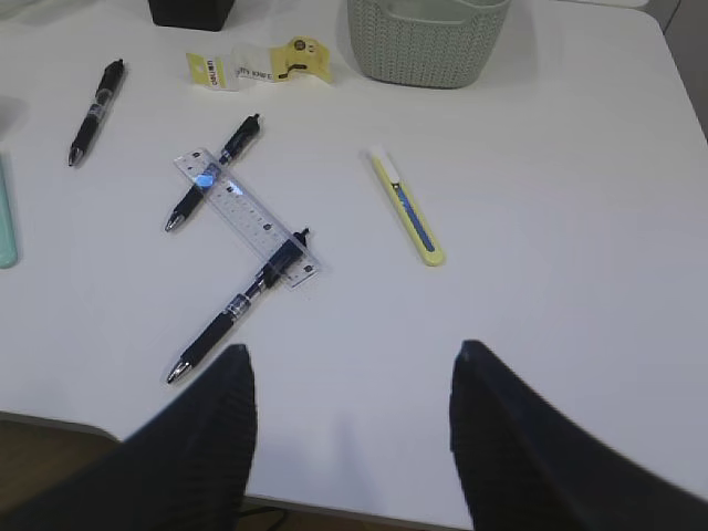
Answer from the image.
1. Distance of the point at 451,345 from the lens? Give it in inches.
14.3 in.
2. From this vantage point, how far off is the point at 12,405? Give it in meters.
0.325 m.
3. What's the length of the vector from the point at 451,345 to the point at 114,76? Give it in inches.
15.6 in.
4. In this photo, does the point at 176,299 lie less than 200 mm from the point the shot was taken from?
Nope.
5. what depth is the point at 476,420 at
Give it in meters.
0.100 m.
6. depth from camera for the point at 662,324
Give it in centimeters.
38.2 cm.
